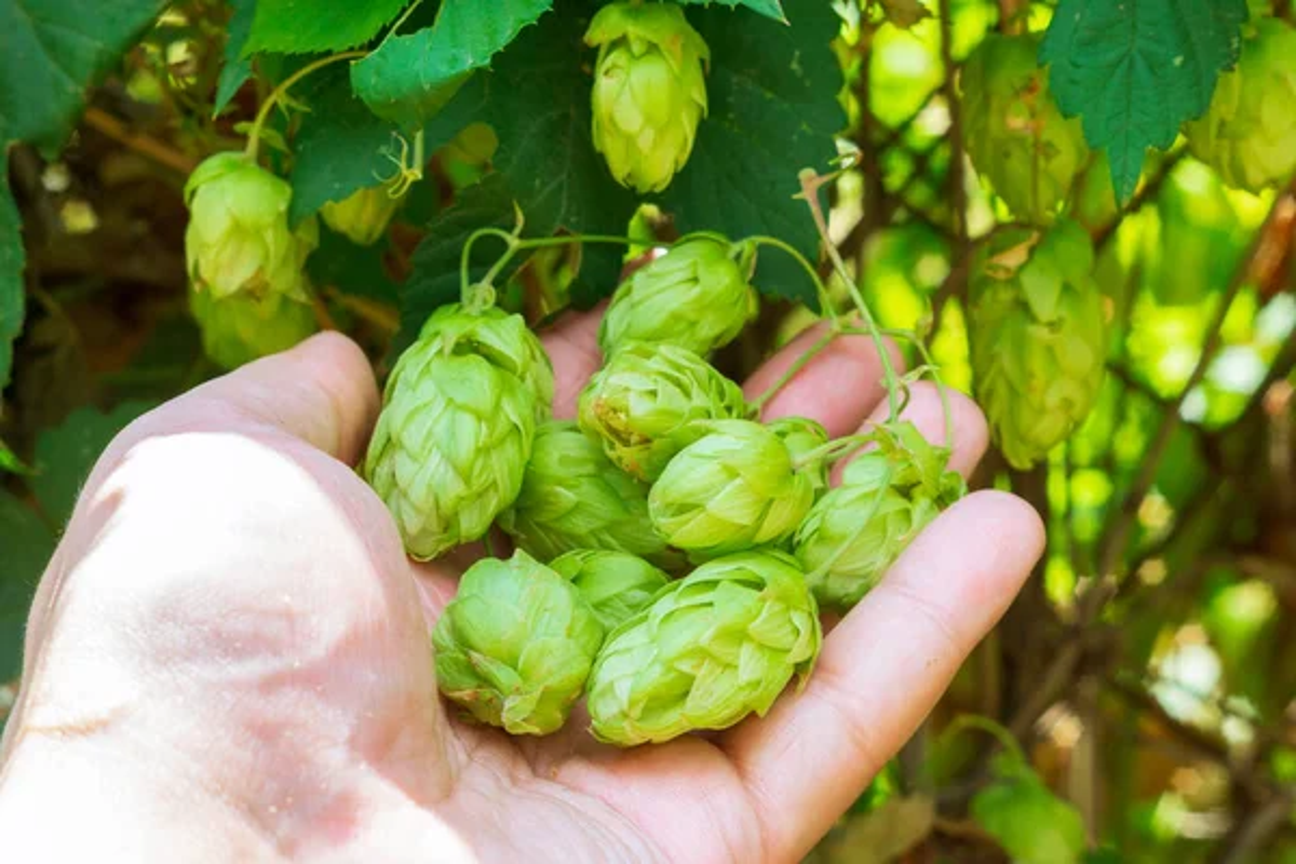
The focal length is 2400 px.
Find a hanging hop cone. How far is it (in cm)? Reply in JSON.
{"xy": [459, 426], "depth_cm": 36.4}
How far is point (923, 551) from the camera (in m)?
0.369
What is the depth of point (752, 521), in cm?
36.0
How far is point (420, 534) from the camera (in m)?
0.368
